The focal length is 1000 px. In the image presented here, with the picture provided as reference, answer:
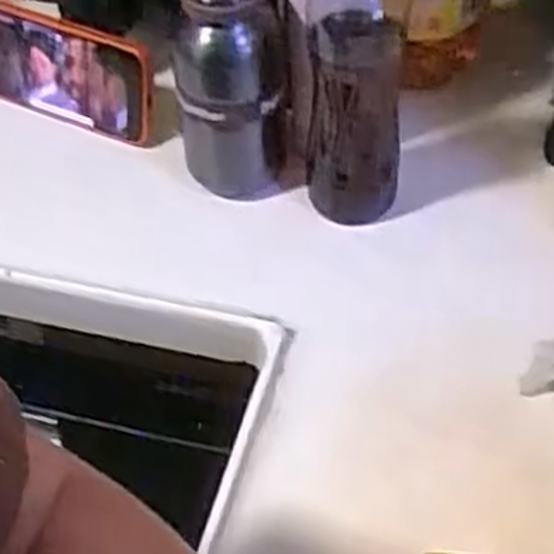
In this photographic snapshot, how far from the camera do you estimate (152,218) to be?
2.510 feet

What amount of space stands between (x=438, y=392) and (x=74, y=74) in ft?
1.28

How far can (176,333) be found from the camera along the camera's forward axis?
0.71m

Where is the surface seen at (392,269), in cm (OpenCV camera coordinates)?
(8.3, -0.5, 72.5)

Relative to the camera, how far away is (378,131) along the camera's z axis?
68.8 centimetres

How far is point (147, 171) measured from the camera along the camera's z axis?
797 mm

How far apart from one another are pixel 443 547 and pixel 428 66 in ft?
1.31

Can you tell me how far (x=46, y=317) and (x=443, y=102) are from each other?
0.36 metres

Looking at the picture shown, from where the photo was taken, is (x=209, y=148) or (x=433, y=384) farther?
(x=209, y=148)

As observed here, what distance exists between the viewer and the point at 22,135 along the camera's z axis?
84.0cm

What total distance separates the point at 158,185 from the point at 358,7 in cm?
22.0

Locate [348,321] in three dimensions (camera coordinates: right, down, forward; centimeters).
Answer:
(4.9, 3.1, 69.2)

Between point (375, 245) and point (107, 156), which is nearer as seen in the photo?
point (375, 245)

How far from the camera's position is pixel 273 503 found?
59.9 centimetres

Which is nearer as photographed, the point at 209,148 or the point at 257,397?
the point at 257,397

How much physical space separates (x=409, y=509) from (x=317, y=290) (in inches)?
7.01

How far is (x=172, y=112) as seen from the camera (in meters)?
0.85

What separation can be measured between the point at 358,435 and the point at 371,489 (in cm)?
4.0

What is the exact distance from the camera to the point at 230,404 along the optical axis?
0.83 m

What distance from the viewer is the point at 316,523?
0.59 metres

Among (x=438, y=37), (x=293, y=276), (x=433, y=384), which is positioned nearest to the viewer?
(x=433, y=384)

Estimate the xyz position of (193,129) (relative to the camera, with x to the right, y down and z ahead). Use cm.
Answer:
(-6.1, -10.7, 73.6)

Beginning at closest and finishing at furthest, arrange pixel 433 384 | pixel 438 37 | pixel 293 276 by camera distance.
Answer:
pixel 433 384 → pixel 293 276 → pixel 438 37
